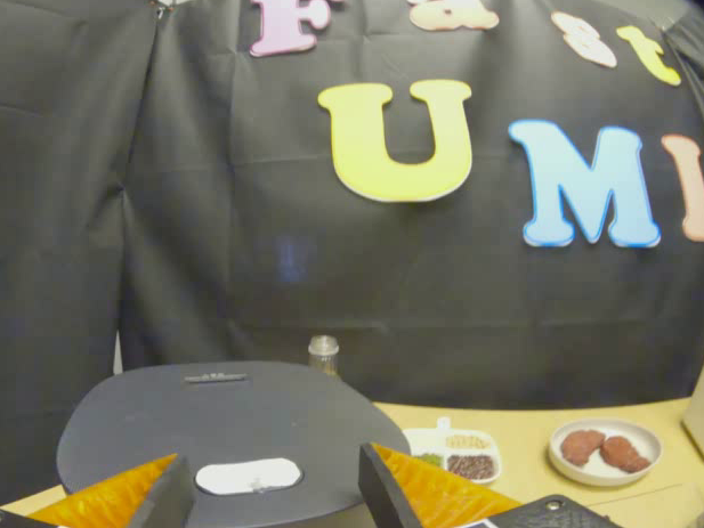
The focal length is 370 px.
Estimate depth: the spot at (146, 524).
Looks like 7.2 centimeters.
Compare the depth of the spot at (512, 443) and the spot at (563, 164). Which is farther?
Probably the spot at (563, 164).
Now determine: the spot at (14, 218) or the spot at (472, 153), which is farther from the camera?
The spot at (472, 153) is the more distant one.
